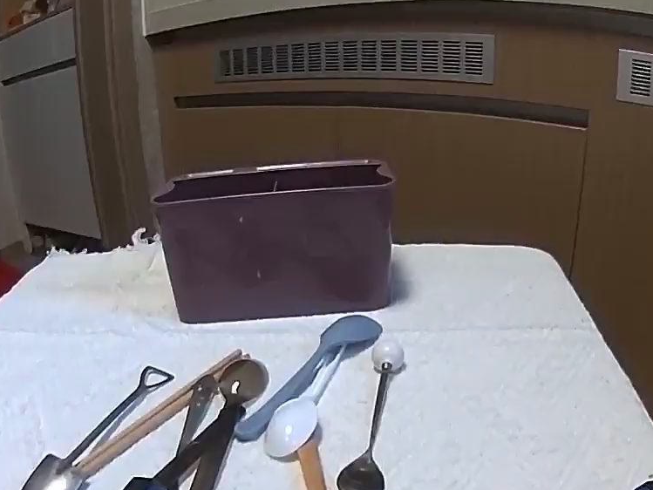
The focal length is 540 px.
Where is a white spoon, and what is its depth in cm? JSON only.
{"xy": [294, 425], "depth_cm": 30.3}
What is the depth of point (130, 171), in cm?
109.4
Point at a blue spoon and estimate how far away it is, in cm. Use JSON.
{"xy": [309, 377], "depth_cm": 35.6}
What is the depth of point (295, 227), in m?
0.40
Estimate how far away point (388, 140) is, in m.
0.90
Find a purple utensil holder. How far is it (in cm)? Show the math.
Pixel: (278, 247)
Edges: (163, 250), (390, 232)
Apparent size = √((390 − 163)² + (250 − 232)²) = 228 px
Physical size ≈ 17.9 cm
Distance = focal length × physical size / apparent size = 540 × 17.9 / 228 = 42.4 cm
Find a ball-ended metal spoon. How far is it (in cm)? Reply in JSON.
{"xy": [374, 430], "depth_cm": 31.1}
